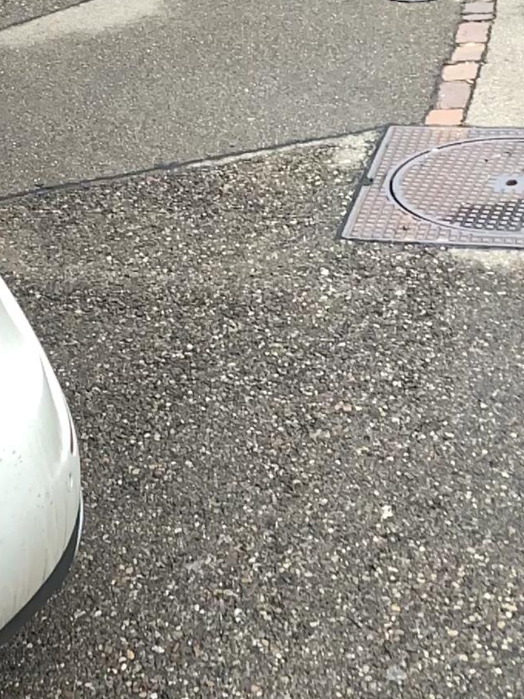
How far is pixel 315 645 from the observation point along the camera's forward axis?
209 cm

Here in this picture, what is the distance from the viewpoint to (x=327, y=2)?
497 cm

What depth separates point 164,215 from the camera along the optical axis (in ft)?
11.6

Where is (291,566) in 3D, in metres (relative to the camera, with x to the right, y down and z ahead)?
(0.05, 0.38, 2.25)

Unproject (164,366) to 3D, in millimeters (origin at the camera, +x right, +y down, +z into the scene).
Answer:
(-217, 37, 2841)

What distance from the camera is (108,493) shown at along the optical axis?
8.06 ft

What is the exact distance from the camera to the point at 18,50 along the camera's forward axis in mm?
4674

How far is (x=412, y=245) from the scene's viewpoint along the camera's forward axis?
10.9ft

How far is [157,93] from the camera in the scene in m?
4.30

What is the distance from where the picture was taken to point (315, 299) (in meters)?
3.08

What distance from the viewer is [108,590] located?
2.23 m

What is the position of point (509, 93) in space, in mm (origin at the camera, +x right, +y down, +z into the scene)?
(813, -841, 4229)
